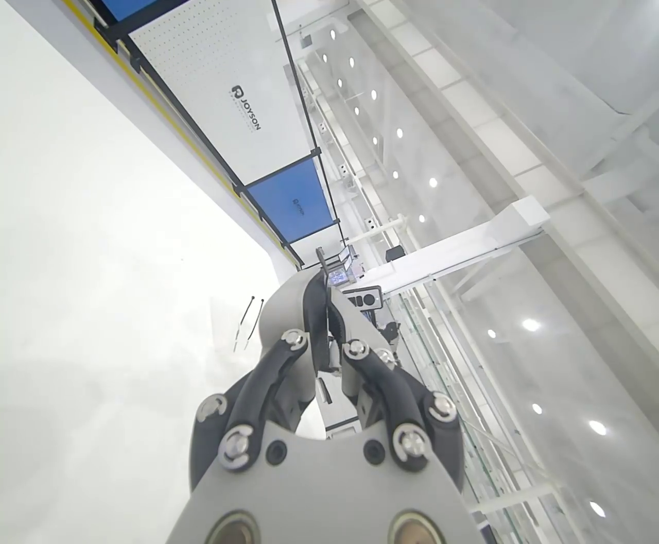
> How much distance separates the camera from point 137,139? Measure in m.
0.354m
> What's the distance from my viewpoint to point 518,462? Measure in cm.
372.8cm
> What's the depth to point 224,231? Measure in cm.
52.7cm
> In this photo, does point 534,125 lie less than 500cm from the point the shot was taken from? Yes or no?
Yes
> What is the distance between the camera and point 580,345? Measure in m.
2.573m
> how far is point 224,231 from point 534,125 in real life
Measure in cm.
369.4cm
